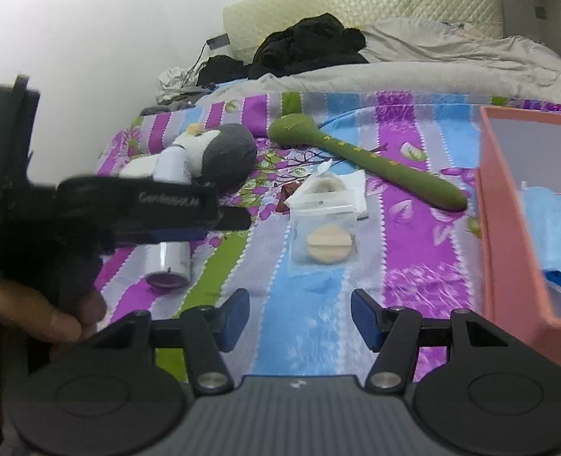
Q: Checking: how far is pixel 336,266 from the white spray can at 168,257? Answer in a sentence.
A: The actual distance between pixel 336,266 and the white spray can at 168,257 is close to 19.1 cm.
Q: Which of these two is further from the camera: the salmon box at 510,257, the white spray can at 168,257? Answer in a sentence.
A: Comparing the salmon box at 510,257 with the white spray can at 168,257, the object at greater depth is the white spray can.
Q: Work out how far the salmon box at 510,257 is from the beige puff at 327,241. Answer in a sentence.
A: The segment joining the salmon box at 510,257 and the beige puff at 327,241 has a length of 19.7 cm.
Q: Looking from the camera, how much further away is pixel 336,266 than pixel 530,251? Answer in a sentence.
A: In this image, pixel 336,266 is behind pixel 530,251 by roughly 19.2 cm.
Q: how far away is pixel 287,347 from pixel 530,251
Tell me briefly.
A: The Euclidean distance from pixel 530,251 to pixel 287,347 measures 20.2 cm.
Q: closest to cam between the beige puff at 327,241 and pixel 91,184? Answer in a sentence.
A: In the depth comparison of the beige puff at 327,241 and pixel 91,184, the closer one is pixel 91,184.
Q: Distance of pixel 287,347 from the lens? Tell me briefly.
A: From the lens, pixel 287,347 is about 24.2 cm away.
